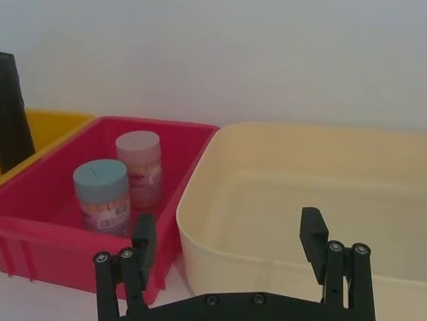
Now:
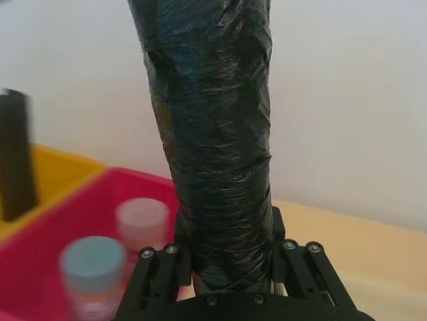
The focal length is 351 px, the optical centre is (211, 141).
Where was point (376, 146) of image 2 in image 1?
[339, 61]
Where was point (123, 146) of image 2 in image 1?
[107, 100]
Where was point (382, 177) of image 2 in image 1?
[347, 90]
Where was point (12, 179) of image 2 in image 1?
[8, 134]
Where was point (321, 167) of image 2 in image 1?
[292, 89]
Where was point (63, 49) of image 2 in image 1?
[35, 12]
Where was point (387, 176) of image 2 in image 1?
[351, 87]
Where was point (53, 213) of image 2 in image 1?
[54, 153]
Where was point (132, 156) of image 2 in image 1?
[117, 109]
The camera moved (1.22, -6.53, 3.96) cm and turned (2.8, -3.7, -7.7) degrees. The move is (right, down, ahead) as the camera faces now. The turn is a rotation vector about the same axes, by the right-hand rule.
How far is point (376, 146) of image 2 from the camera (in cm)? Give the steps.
Match in image 1: (339, 61)
Lens distortion: small
Corrected for the turn = (339, 61) rotated by (-2.8, 3.7, 7.7) degrees = (373, 97)
Disparity in y = 97 − 146 = -49 px
Pixels from centre = 97 − 141 = -44 px
Depth = (focal length × move down − pixels from centre × move ahead) ÷ disparity = (351 × (-6.53) − (-44) × 3.96) ÷ (-49) = (-2292.03 − (-174.24)) ÷ (-49) = -2117.79 ÷ (-49) = 43.2 cm
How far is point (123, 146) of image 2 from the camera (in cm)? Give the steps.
Match in image 1: (107, 100)
Lens distortion: small
Corrected for the turn = (107, 100) rotated by (-2.8, 3.7, 7.7) degrees = (137, 106)
Disparity in y = 106 − 146 = -40 px
Pixels from centre = 106 − 141 = -35 px
Depth = (focal length × move down − pixels from centre × move ahead) ÷ disparity = (351 × (-6.53) − (-35) × 3.96) ÷ (-40) = (-2292.03 − (-138.6)) ÷ (-40) = -2153.43 ÷ (-40) = 53.8 cm
